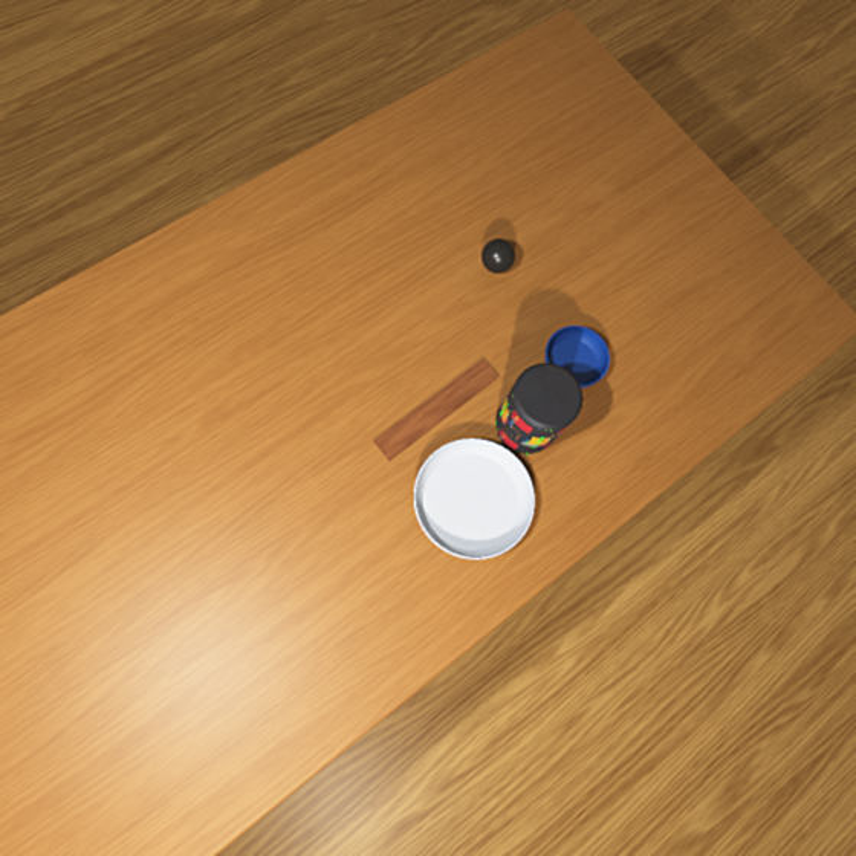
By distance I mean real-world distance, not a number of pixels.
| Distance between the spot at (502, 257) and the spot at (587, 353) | 0.158 meters |
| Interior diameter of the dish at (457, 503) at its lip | 0.132 meters |
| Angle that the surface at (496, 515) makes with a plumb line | 90 degrees |
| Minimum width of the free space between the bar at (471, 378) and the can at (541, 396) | 0.029 meters |
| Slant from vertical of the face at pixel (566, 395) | 90 degrees |
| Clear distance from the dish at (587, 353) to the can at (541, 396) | 0.027 meters |
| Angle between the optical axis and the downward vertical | 17 degrees |
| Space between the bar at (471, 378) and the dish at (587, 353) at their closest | 0.058 meters |
